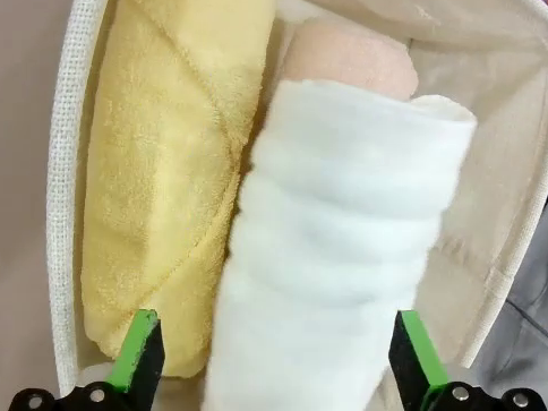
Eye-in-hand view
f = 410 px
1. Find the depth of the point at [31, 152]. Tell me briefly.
21.4 cm or so.
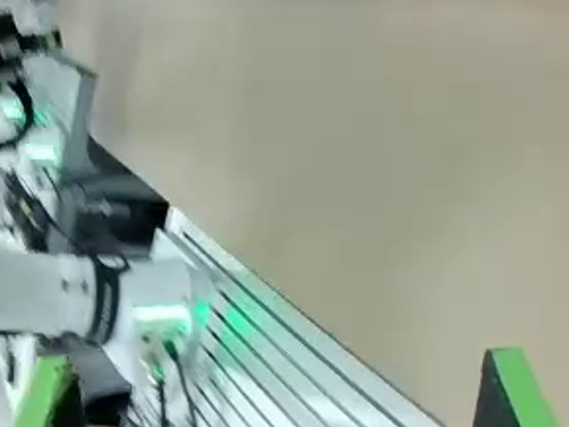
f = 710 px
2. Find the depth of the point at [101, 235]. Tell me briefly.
202.5 cm or so.
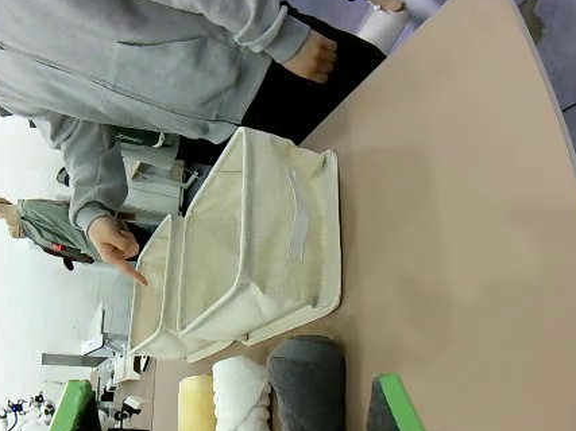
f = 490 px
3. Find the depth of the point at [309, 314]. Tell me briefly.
59.3 cm or so.
